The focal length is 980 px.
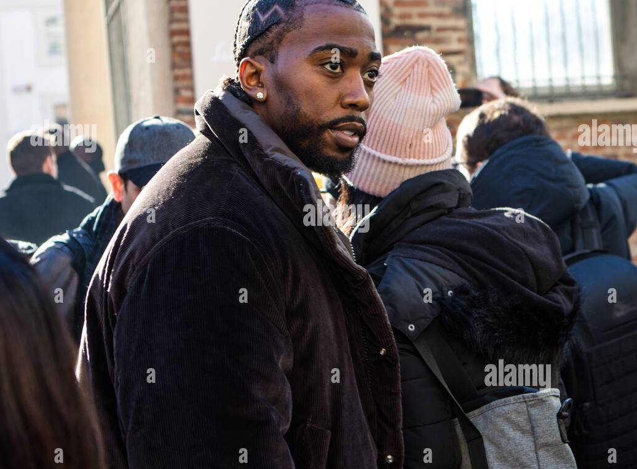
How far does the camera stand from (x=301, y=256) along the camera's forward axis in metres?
1.82

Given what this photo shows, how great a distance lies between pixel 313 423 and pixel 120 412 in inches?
13.8

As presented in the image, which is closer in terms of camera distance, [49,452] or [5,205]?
[49,452]

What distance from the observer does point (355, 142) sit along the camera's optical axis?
79.9 inches

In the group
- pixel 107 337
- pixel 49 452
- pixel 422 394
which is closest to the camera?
pixel 49 452

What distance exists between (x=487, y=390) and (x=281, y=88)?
0.93 m

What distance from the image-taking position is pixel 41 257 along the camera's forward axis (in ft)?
10.7

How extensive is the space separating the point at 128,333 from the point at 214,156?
390 mm

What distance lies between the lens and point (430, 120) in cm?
272

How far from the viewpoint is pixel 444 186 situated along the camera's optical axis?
8.49 feet

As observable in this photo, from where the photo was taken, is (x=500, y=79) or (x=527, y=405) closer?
(x=527, y=405)

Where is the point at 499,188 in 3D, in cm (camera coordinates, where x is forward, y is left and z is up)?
(356, -66, 17)

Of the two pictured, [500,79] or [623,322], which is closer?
[623,322]

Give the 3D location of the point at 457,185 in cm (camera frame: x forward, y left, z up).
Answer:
(263, -37, 13)

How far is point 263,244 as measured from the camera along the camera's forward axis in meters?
1.77

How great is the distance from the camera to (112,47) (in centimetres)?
915

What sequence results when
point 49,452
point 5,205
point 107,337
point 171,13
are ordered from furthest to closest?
point 171,13, point 5,205, point 107,337, point 49,452

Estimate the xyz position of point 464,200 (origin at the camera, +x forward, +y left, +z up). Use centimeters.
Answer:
(266, -40, 9)

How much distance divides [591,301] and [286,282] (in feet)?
5.53

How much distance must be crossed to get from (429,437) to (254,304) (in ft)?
2.45

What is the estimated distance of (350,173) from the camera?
274 cm

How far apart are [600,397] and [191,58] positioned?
464 centimetres

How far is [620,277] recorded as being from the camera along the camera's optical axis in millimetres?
3293
